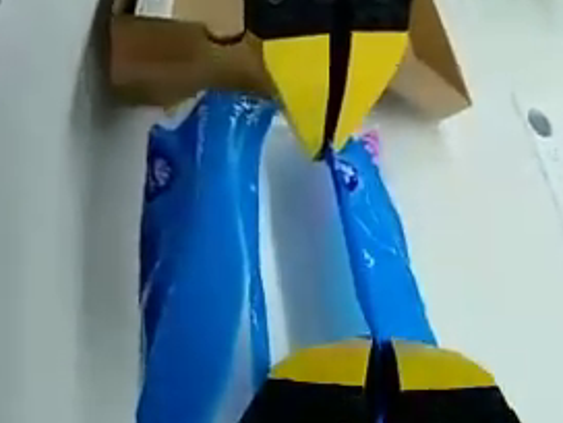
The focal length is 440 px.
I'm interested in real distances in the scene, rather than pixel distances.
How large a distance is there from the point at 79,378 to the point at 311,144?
21.2 centimetres

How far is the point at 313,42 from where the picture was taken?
0.387 feet

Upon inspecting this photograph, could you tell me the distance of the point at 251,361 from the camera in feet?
0.376

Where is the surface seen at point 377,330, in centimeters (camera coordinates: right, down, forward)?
(2.6, 3.5, 12.1)

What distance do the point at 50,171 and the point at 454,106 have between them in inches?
13.25

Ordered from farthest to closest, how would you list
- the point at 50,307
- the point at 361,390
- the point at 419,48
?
the point at 419,48 → the point at 50,307 → the point at 361,390

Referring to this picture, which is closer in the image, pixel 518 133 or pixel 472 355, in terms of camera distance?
pixel 472 355

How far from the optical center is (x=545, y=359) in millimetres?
324

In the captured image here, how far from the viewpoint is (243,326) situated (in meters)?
0.117

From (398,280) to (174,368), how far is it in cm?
7.3

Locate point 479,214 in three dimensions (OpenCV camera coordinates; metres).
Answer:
(0.178, 0.007, 0.369)

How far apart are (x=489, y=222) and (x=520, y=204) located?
2.13 inches

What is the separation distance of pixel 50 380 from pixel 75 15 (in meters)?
0.290

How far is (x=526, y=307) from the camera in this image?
0.342 metres

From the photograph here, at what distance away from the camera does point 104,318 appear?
0.258 metres

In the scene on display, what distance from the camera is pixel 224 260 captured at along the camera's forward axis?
0.126 meters

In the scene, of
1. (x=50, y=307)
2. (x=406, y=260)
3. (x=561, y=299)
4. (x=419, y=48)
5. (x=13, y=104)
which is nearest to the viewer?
(x=406, y=260)

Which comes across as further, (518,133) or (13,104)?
(518,133)

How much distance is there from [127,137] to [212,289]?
0.222 m

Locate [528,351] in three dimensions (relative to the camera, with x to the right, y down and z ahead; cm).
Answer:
(20.4, 13.1, 32.4)

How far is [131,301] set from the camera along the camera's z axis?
0.267 metres

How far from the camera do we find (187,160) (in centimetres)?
14.6

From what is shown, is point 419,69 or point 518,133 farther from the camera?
point 518,133
